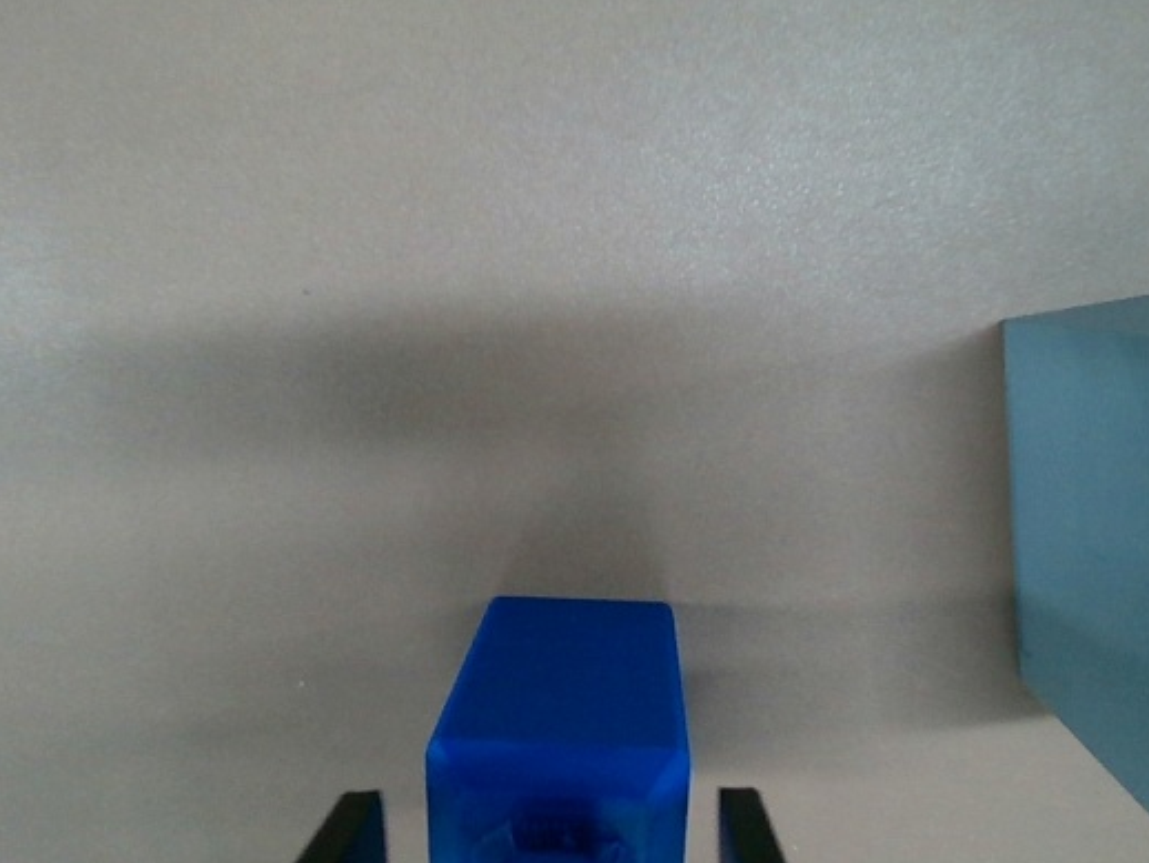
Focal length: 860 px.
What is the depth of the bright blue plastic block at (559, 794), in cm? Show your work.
True size ≈ 4.5 cm
Endpoints: (429, 794), (686, 794)
Apparent size = 686 − 429 = 257 px
Distance from the camera = focal length × true size / apparent size = 860 × 4.5 / 257 = 15.1 cm
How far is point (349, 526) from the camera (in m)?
0.20
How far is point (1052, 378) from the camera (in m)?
0.17
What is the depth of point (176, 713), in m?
0.22
